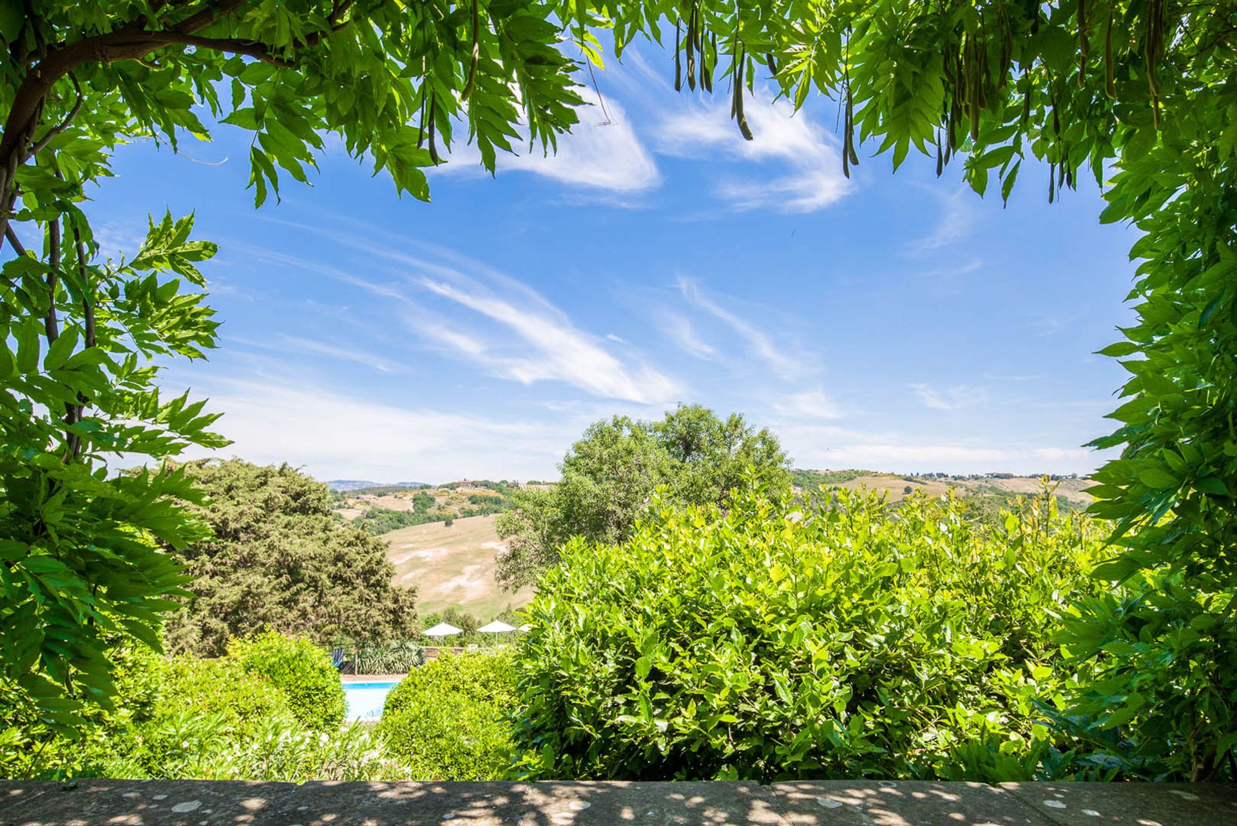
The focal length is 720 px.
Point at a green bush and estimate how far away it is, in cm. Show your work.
Location: (802, 644)
Opposite edges: (520, 674), (1089, 590)
Size in pixels = sqrt((1089 - 520)^2 + (674 - 590)^2) = 575 px
Physical size: about 260.0 cm
Depth = focal length * physical size / size in pixels = 720 * 260.0 / 575 = 325.6 cm
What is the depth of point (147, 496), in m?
2.273
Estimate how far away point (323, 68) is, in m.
2.265
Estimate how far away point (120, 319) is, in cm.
271.6
